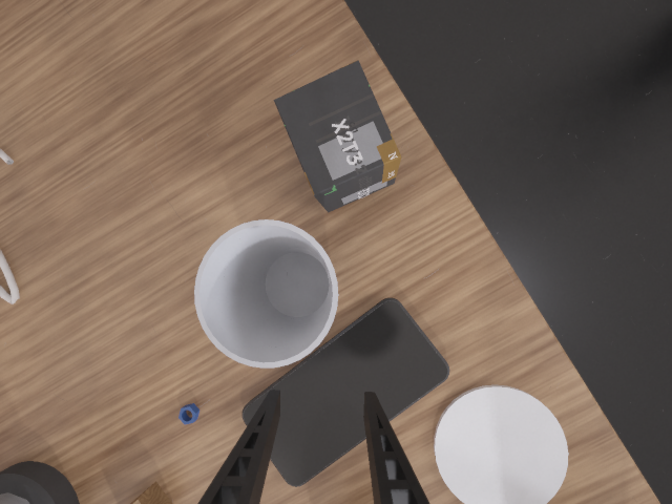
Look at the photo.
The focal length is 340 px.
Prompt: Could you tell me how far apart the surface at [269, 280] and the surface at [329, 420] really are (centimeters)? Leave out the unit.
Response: 11

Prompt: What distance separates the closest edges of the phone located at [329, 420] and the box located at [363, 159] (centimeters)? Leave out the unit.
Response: 8

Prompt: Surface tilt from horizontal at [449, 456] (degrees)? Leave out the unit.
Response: 0

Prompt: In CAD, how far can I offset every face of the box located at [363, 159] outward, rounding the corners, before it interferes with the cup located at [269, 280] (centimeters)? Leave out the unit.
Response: 2

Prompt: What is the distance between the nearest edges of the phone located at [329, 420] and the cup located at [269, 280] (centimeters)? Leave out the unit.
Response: 2

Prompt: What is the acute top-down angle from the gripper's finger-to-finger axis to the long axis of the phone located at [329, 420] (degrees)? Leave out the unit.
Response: 39

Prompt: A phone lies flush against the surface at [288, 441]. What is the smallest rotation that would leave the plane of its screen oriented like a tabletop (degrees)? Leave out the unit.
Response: 0

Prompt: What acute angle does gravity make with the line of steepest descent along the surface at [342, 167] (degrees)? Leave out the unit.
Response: 90

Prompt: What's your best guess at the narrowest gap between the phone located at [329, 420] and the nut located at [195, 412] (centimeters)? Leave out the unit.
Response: 4

